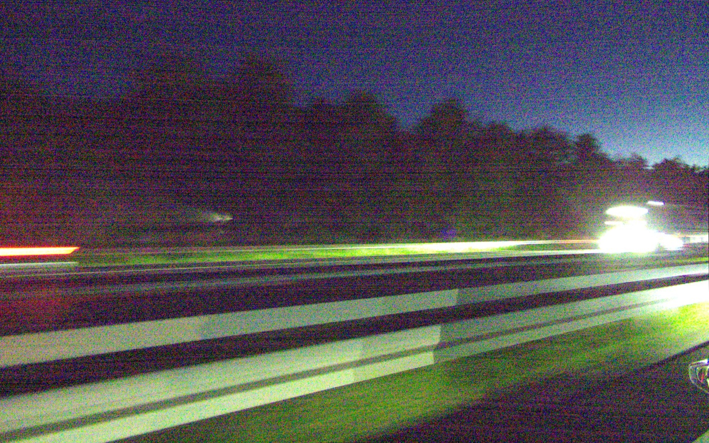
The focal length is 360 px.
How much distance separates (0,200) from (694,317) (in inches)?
1121

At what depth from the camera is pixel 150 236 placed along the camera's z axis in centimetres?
2182

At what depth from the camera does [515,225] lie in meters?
40.5

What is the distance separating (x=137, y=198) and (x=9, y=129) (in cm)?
678

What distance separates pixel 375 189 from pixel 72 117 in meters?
22.0

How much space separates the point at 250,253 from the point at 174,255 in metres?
4.02

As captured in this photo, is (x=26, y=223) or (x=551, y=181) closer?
(x=26, y=223)

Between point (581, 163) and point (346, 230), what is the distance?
38965mm

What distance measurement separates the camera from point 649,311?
4851 millimetres

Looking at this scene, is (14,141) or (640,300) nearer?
(640,300)

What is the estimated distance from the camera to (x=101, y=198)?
69.8 feet

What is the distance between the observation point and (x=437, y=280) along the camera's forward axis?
21.8ft

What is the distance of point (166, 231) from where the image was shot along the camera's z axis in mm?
22481

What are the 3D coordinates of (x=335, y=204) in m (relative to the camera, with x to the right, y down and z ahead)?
(-1.74, -1.54, 29.76)

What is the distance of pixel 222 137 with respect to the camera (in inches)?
1039

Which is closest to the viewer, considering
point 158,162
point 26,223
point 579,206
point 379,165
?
point 26,223

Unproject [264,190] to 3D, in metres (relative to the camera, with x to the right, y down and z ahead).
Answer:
(-6.76, -2.36, 26.44)

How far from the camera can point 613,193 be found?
169ft

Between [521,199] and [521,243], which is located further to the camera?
[521,199]

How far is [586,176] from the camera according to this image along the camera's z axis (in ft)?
162

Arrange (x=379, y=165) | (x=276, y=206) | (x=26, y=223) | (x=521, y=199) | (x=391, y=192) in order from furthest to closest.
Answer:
1. (x=521, y=199)
2. (x=379, y=165)
3. (x=391, y=192)
4. (x=276, y=206)
5. (x=26, y=223)

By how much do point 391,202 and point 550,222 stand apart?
2416 centimetres

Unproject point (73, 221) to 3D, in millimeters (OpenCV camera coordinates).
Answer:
(-16174, -137, 20715)
